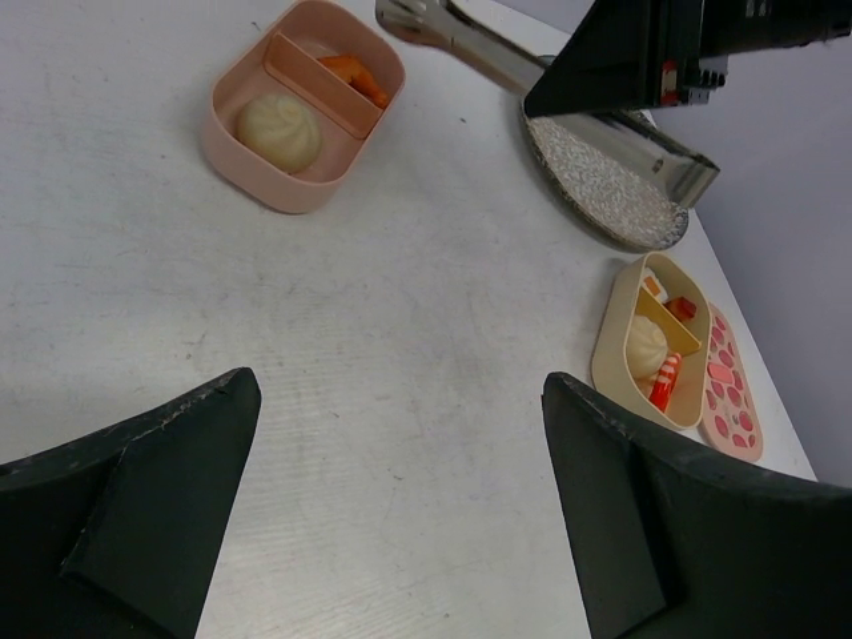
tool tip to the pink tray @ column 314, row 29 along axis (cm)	37.4
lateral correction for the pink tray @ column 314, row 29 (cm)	left 8.0
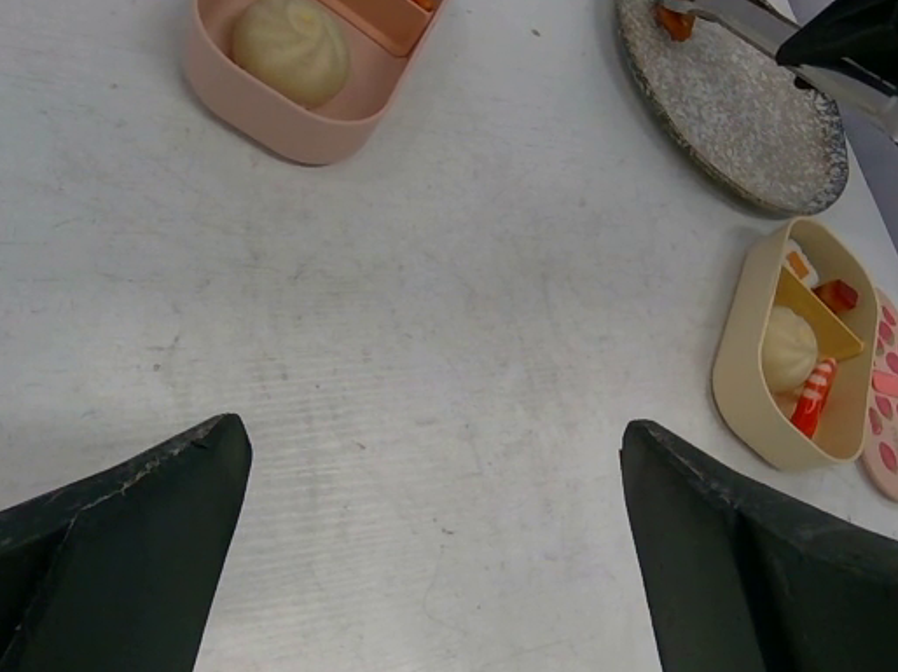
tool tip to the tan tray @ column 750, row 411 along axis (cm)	16.1
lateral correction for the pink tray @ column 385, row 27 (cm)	left 3.7
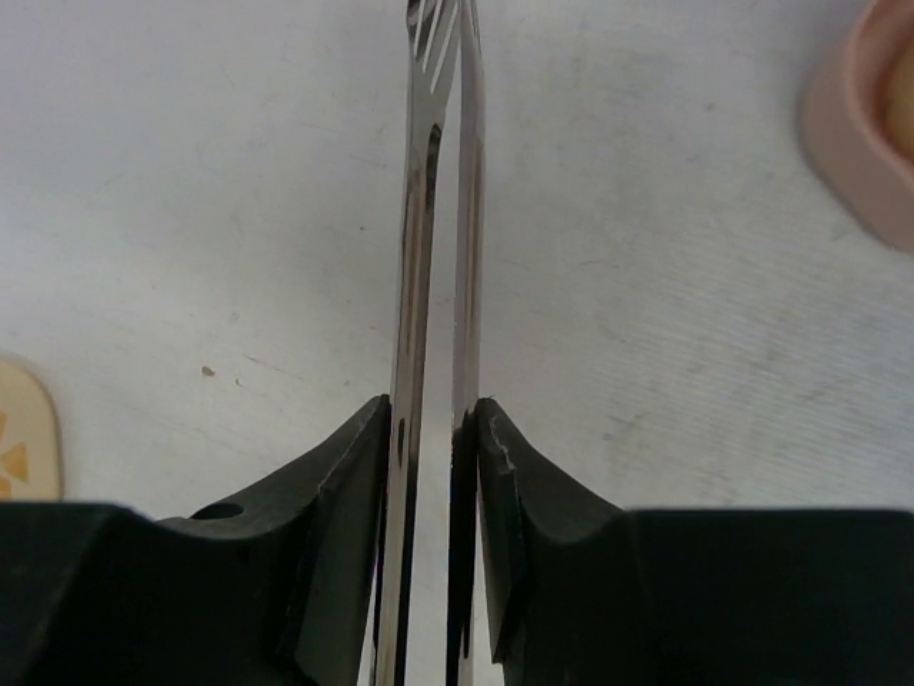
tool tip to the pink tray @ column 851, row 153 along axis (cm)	8.8
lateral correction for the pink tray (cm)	right 13.8
